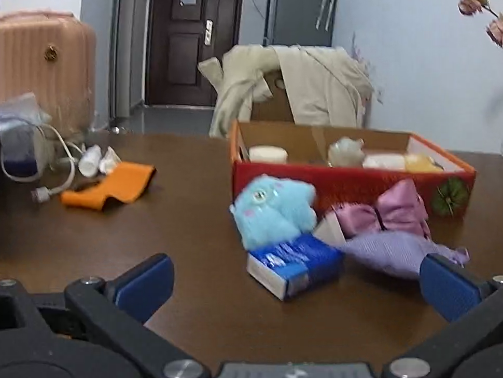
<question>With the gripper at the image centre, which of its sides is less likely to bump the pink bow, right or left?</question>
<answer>left</answer>
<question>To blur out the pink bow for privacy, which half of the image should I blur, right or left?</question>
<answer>right</answer>
